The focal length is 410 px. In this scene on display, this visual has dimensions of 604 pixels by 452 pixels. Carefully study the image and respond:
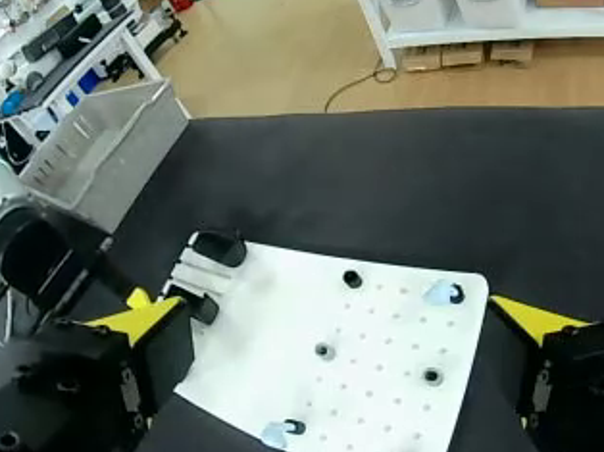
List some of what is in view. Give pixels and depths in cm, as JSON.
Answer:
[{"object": "board", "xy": [337, 377], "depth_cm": 27.3}, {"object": "stands", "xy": [216, 258], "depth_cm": 36.5}]

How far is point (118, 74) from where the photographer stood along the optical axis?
11.563ft

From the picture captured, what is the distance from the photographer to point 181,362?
0.346ft

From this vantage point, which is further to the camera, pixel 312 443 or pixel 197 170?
pixel 197 170

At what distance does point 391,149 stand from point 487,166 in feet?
0.33

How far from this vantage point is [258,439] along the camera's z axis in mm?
276

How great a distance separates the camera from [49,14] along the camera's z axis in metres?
3.35

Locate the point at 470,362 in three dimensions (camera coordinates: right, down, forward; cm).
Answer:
(10.4, 9.2, 23.6)

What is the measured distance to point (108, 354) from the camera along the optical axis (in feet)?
0.23

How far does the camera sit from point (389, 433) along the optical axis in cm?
23.4

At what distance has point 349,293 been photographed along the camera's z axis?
12.15 inches

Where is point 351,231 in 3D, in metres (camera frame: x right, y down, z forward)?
(0.042, 0.005, 0.349)

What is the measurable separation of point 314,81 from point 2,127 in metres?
2.47

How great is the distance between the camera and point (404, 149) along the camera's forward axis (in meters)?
0.37

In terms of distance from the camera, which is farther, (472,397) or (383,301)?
(383,301)

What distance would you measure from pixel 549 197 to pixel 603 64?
1429mm

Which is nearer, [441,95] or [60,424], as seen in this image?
[60,424]

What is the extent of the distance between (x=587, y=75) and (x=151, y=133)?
1484mm
